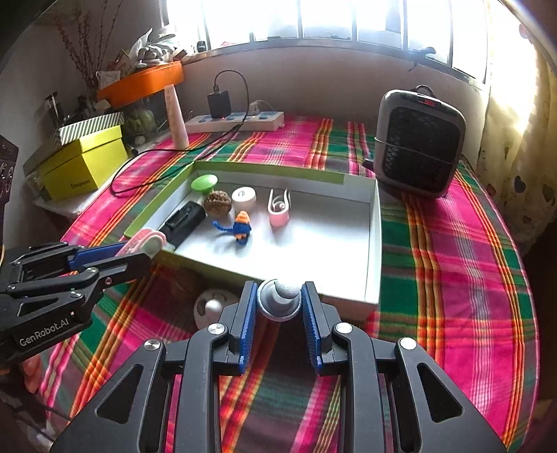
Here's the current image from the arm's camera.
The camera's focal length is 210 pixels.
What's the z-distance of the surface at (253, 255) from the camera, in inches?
About 7.9 in
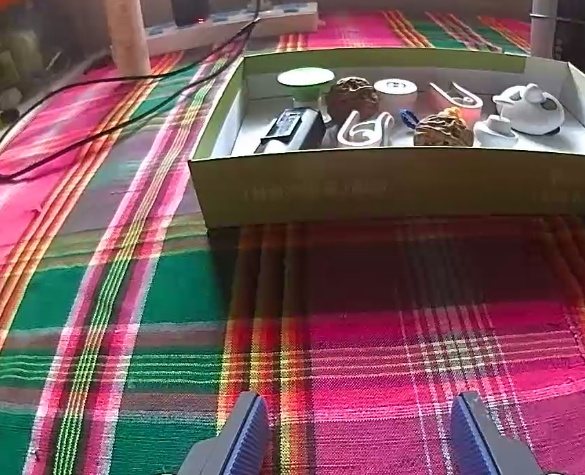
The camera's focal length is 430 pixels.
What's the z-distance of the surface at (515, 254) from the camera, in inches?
About 6.3 in
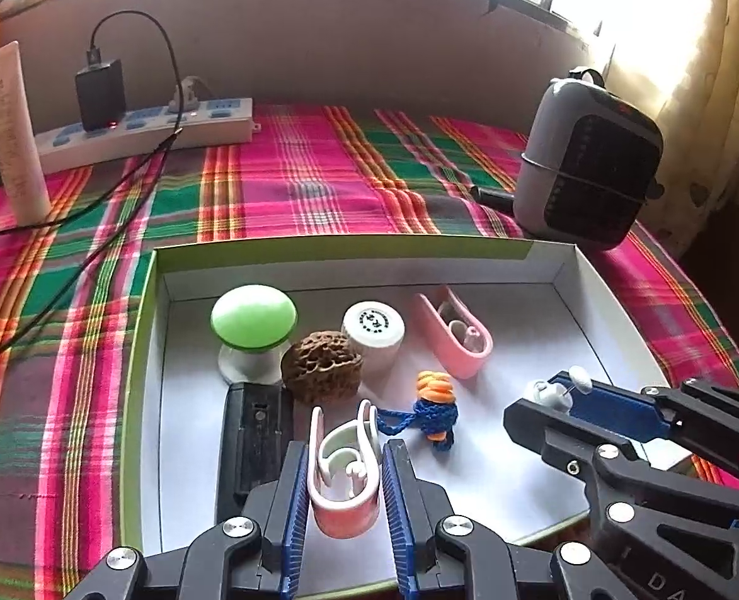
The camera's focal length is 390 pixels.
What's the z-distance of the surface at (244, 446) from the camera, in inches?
About 4.5 in
